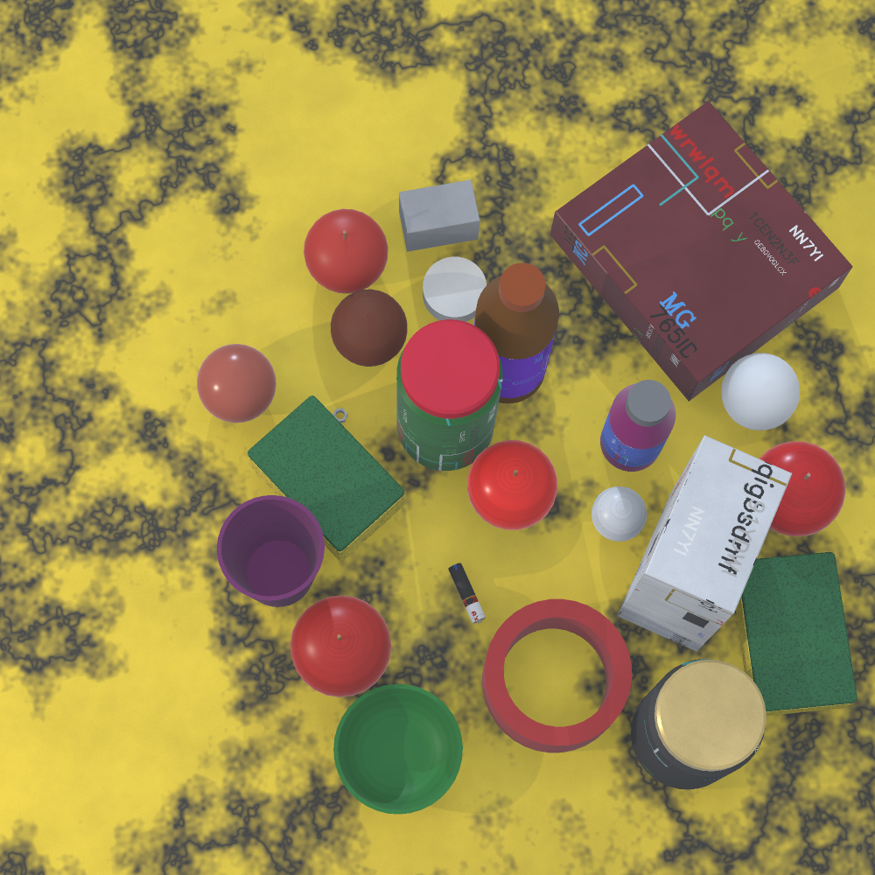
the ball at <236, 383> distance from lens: 136 centimeters.
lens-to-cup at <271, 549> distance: 138 centimeters.
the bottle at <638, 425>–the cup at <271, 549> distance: 28 centimeters.
